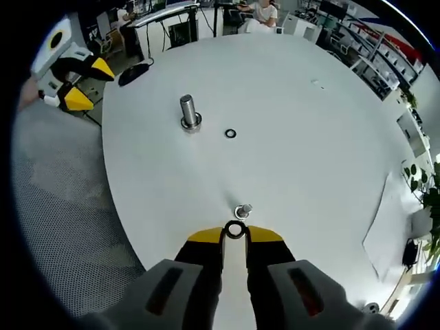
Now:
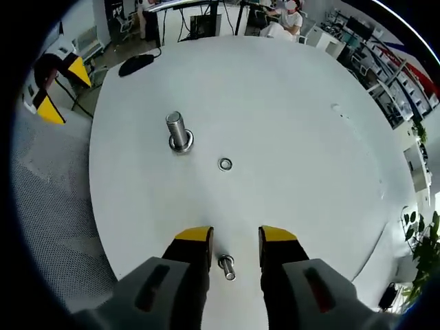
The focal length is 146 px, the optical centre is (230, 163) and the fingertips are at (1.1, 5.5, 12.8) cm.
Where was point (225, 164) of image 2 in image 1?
[230, 134]
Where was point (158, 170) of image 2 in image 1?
[174, 147]
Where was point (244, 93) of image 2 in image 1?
[235, 81]
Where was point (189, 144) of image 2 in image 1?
[198, 122]
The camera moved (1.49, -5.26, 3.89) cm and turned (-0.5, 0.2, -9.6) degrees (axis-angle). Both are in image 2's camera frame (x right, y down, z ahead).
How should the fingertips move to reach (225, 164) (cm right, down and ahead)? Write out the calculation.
In image 1: (230, 134)
Lens distortion: small
Without the rotation = (230, 134) rotated by (0.5, -0.2, 9.6) degrees = (234, 133)
Disparity in y = 133 - 164 = -31 px
Pixels from centre = 133 - 163 = -30 px
Depth = (focal length * move down - pixels from centre * move ahead) / disparity = (146 * (-5.26) - (-30) * 3.89) / (-31) = (-767.96 - (-116.7)) / (-31) = -651.26 / (-31) = 21.0 cm
Right of the camera = (x - centre x) * depth / focal length = (225 - 230) * 21.0 / 146 = -0.7 cm
Down from the camera = (y - centre y) * depth / focal length = (164 - 163) * 21.0 / 146 = 0.1 cm
From the fingertips = (right, down, depth) - fingertips = (-0.7, 0.1, 21.0) - (1.1, 5.5, 12.8) = (-1.8, -5.4, 8.2) cm
Between the fingers? no
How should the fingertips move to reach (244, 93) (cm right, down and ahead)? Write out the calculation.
In image 1: (235, 81)
Lens distortion: too large to triangulate
Estimated depth ≈ 26.7 cm
Right of the camera ≈ 2.9 cm
Down from the camera ≈ -14.1 cm
From the fingertips = (right, down, depth) - fingertips = (2.9, -14.1, 26.7) - (1.1, 5.5, 12.8) = (1.8, -19.6, 13.9) cm
Between the fingers? no
